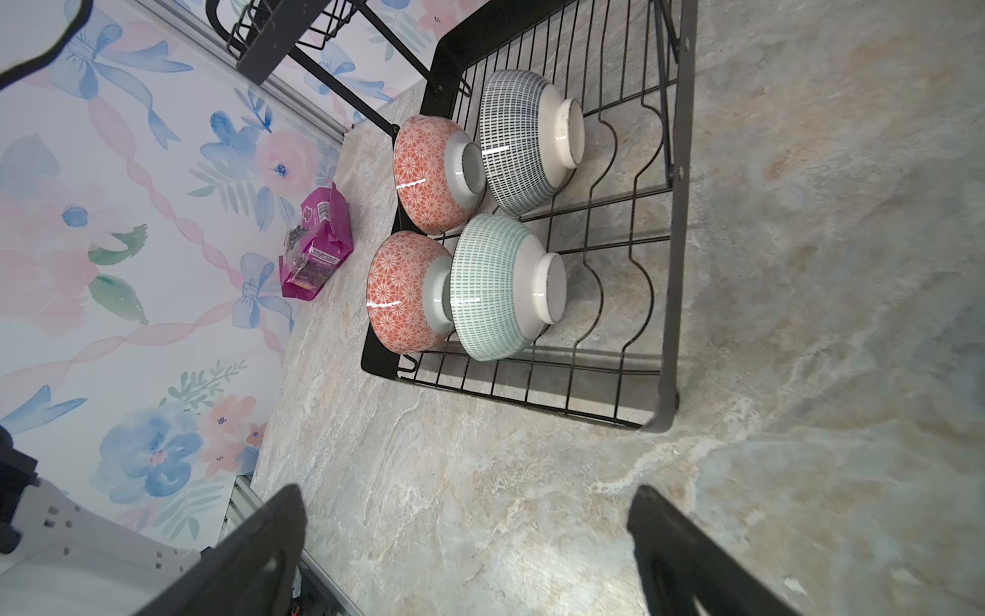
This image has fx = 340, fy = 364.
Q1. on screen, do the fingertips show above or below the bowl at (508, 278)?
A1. below

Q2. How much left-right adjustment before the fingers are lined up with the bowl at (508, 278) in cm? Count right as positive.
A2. 2.4

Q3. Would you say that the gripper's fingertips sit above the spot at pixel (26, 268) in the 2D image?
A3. no

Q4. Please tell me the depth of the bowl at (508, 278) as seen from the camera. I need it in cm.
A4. 24.2

